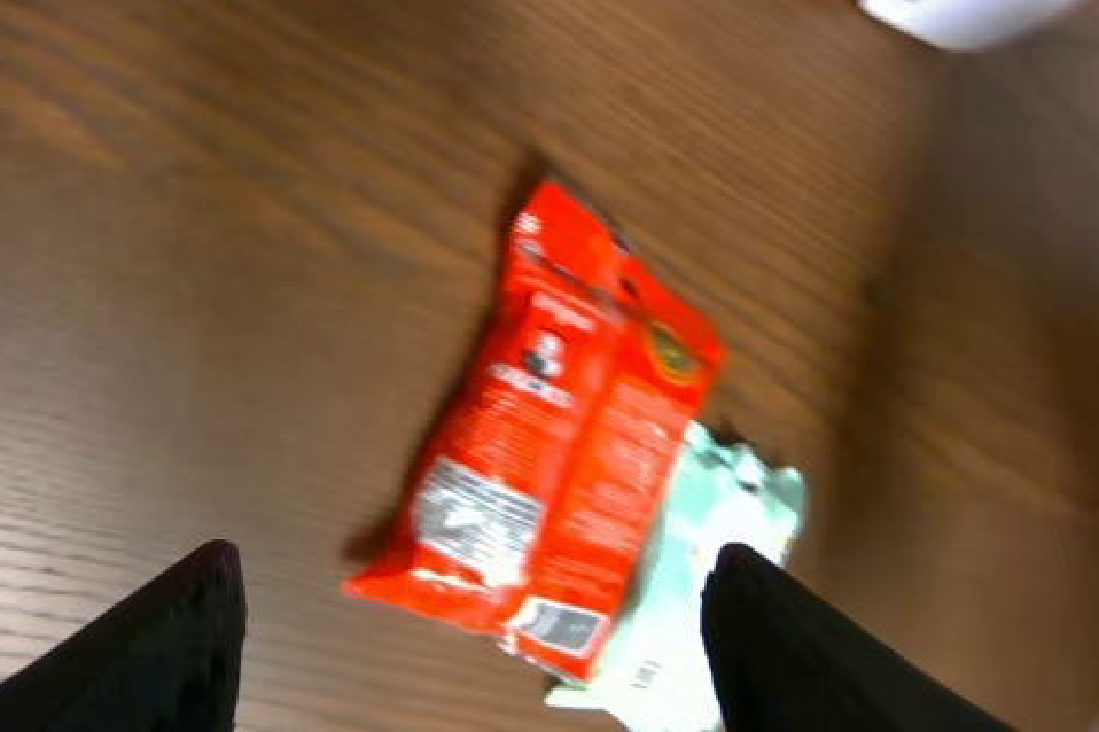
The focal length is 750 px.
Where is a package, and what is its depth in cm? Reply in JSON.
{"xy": [505, 558], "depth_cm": 26.0}
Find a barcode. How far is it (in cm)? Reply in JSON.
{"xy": [558, 625], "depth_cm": 27.9}
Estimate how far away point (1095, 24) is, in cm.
44.0
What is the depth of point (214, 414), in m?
0.252
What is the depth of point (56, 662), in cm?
6.3
